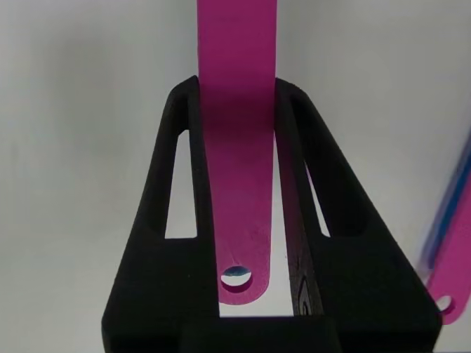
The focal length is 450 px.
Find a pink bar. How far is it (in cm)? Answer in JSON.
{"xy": [237, 4], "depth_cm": 11.6}
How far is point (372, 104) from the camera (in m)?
0.189
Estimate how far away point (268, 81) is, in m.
0.122
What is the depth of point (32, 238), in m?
0.182
